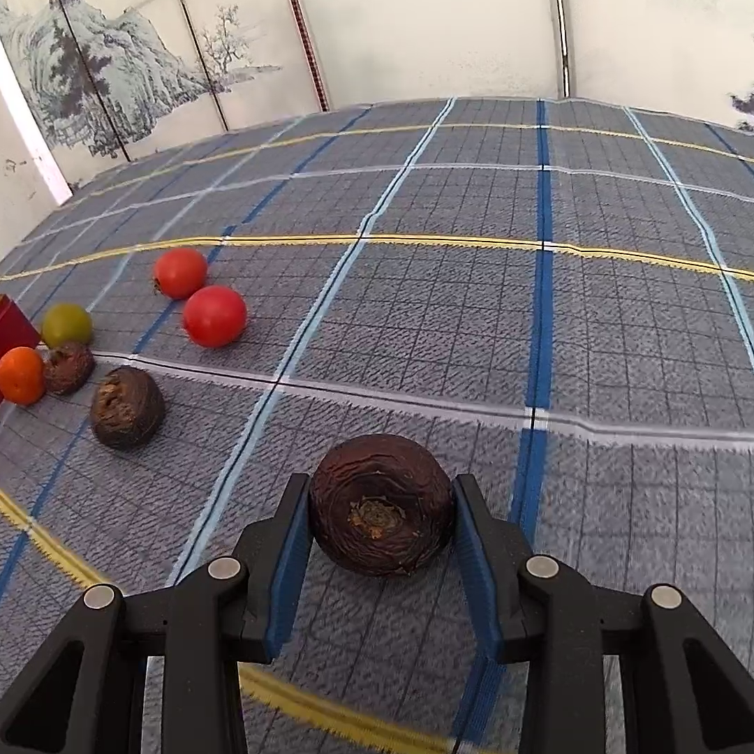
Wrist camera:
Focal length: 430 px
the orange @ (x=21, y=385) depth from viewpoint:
20 cm
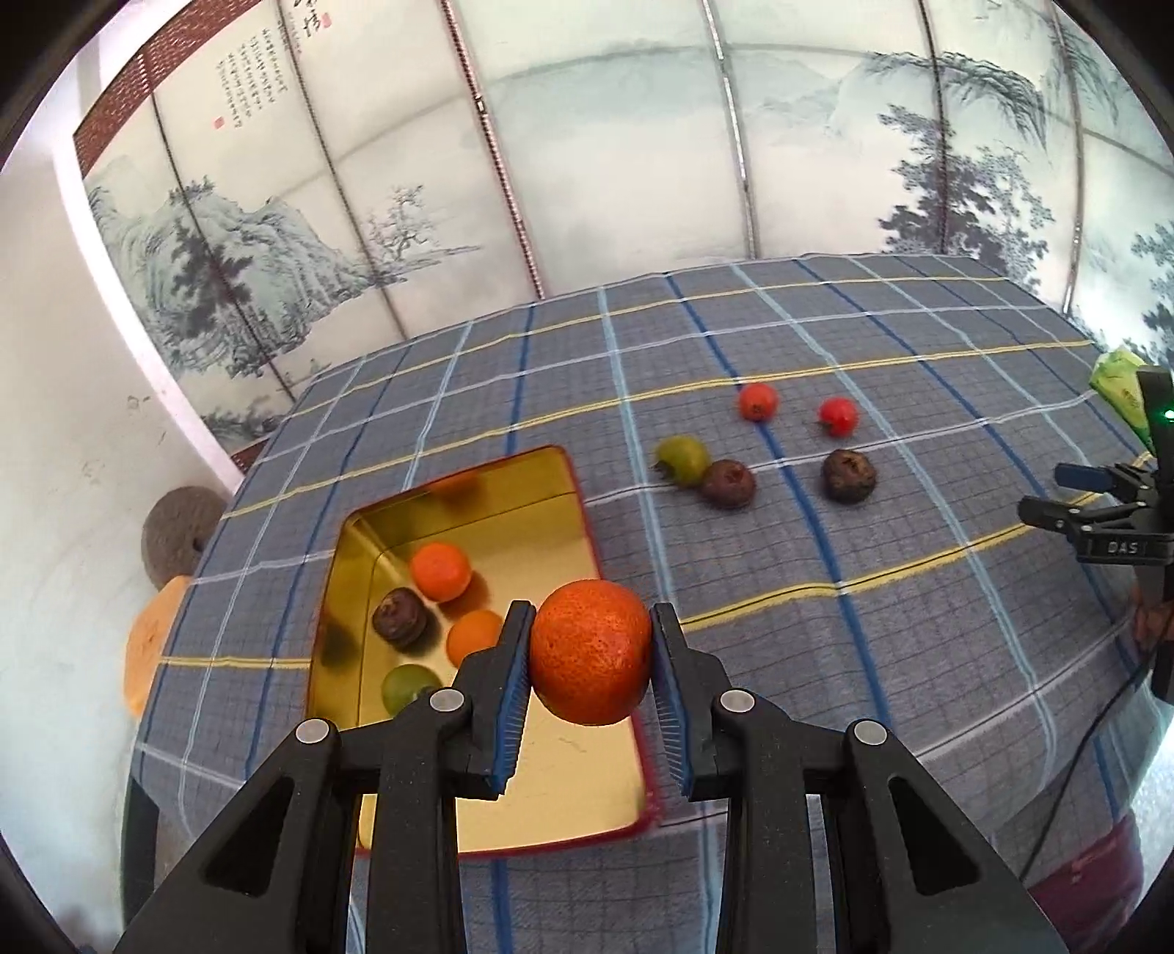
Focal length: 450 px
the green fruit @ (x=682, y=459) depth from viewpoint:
29 cm
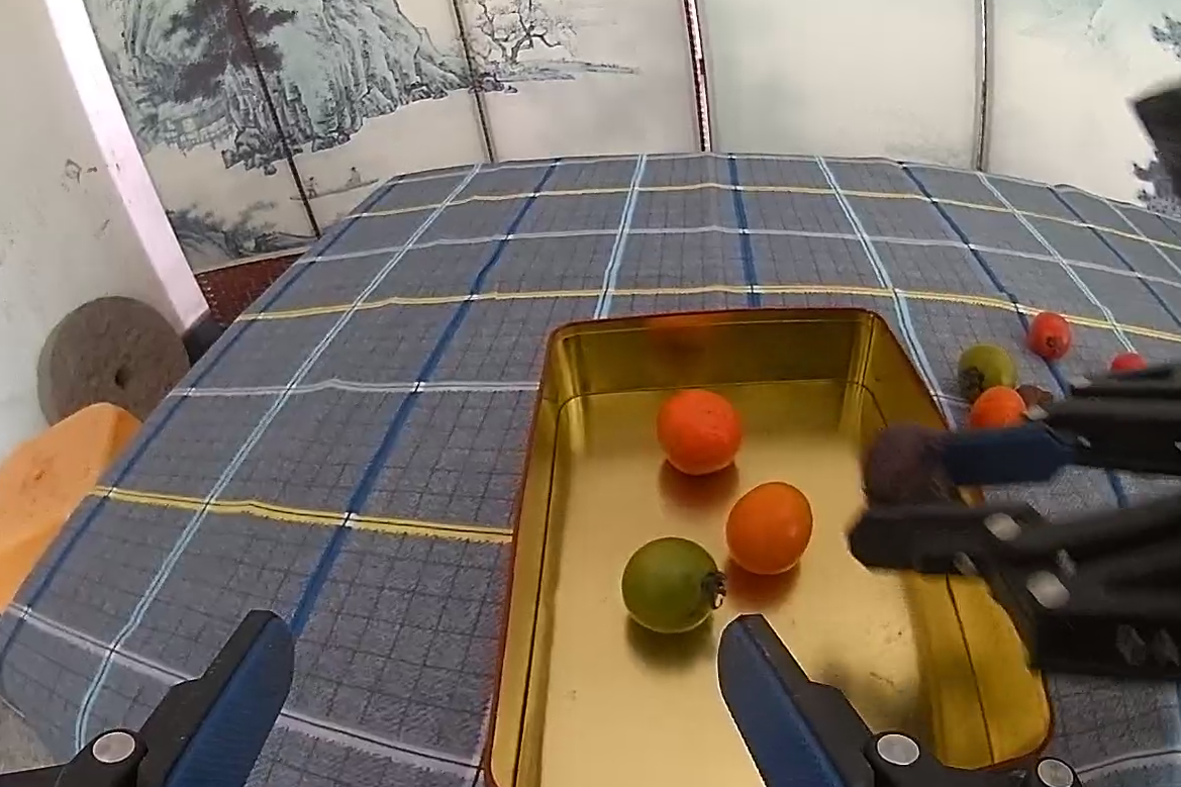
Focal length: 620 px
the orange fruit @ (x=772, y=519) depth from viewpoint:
22 cm
